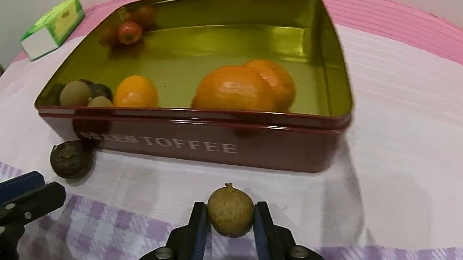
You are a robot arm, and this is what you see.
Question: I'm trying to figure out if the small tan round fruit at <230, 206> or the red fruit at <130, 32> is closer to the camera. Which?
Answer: The small tan round fruit

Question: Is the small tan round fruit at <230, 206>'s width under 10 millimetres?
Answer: Nope

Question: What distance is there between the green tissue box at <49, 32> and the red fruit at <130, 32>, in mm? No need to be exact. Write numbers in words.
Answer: Two hundred thirty millimetres

